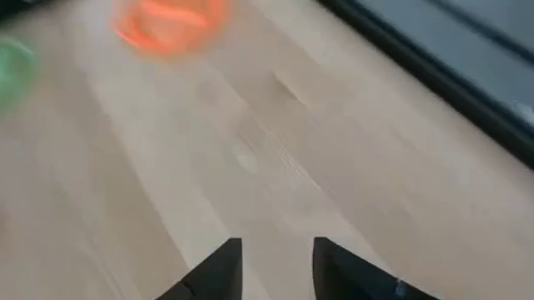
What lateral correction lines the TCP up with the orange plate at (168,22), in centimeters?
11.1cm to the left
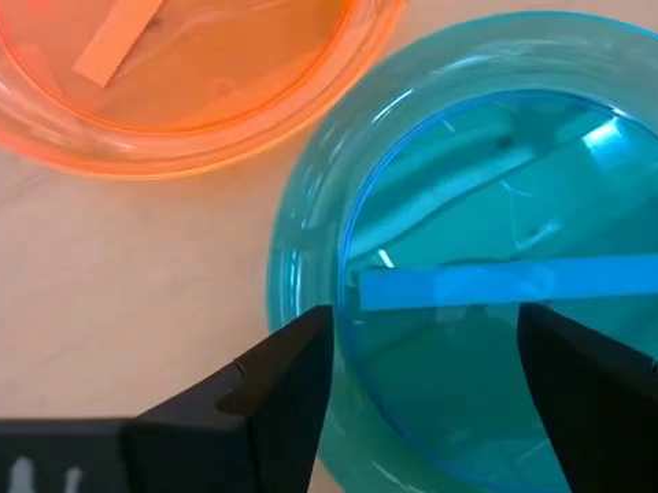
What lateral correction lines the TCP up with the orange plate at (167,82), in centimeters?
7.7cm to the left
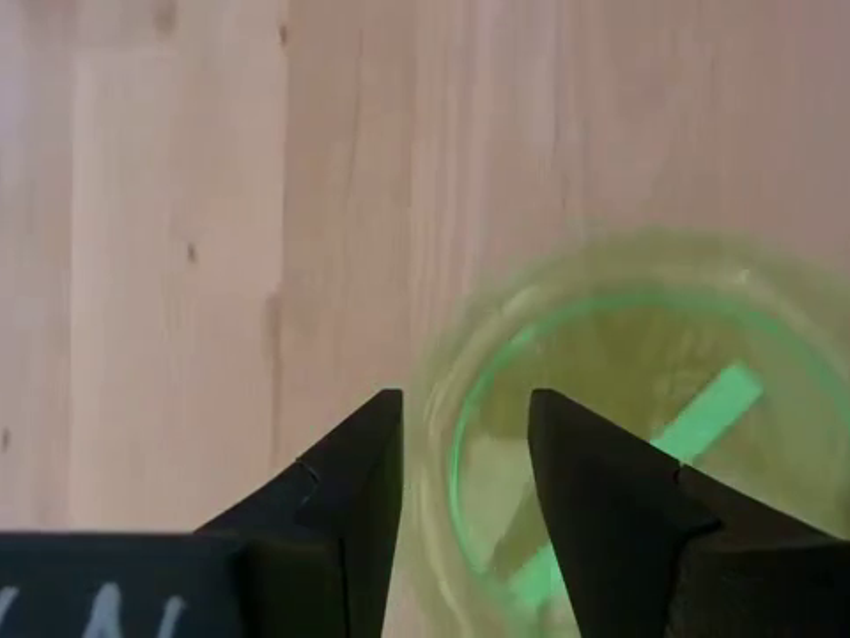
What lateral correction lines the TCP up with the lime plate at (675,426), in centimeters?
6.8cm to the right
